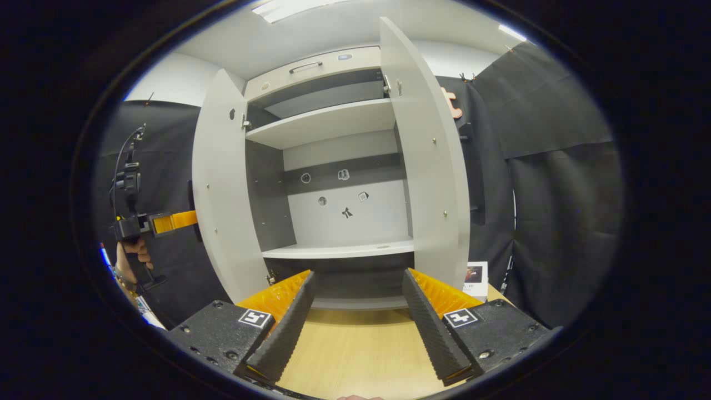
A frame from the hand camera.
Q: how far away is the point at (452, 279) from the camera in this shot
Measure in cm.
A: 18.5 centimetres
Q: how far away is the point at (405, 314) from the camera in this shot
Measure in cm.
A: 58.6 centimetres
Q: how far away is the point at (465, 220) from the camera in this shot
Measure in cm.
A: 16.5 centimetres
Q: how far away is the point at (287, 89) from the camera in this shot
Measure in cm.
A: 43.4 centimetres
